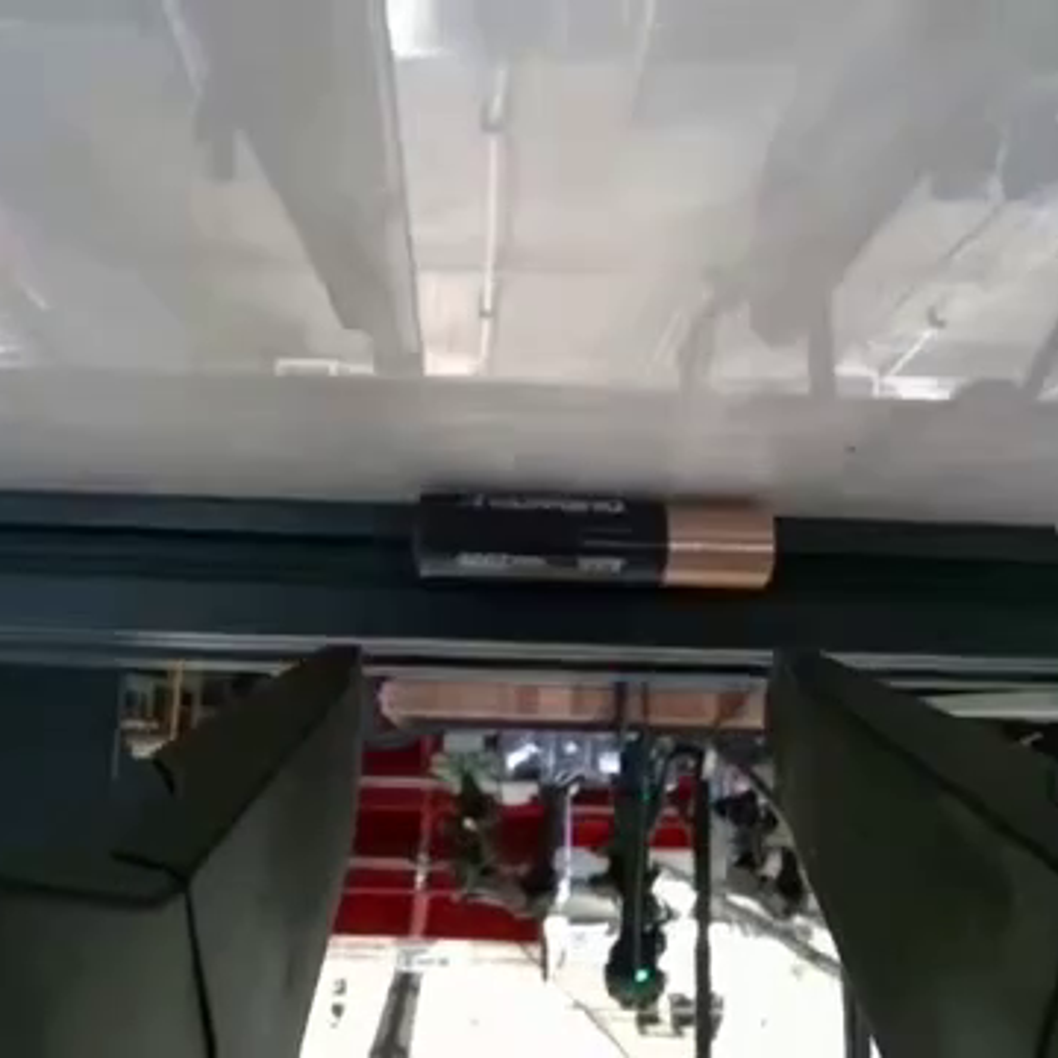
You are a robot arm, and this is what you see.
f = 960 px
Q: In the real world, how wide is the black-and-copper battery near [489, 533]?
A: Looks like 0.011m.
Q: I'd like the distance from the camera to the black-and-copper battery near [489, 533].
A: Maybe 0.119m.
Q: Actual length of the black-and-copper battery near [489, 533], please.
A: It measures roughly 0.044m.
